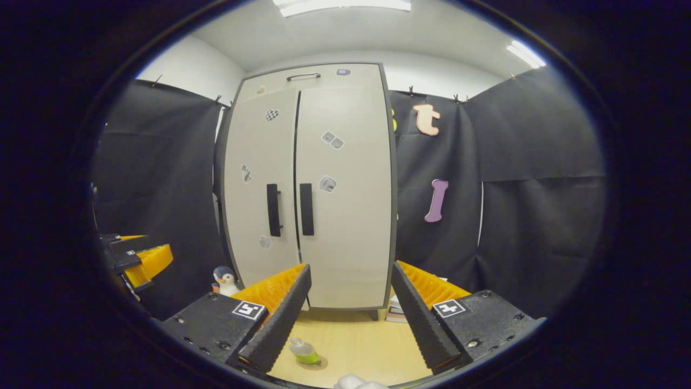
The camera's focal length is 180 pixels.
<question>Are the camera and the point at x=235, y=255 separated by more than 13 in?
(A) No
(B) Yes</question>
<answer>B</answer>
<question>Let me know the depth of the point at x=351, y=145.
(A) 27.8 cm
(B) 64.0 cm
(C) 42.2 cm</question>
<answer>C</answer>
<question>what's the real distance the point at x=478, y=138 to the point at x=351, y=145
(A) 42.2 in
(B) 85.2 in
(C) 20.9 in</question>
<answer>A</answer>
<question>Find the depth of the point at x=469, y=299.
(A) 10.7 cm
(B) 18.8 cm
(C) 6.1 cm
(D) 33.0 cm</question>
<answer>C</answer>
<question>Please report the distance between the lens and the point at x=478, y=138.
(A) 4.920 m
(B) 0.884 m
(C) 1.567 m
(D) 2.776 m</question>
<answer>B</answer>
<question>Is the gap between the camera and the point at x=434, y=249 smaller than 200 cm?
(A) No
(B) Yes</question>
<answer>B</answer>
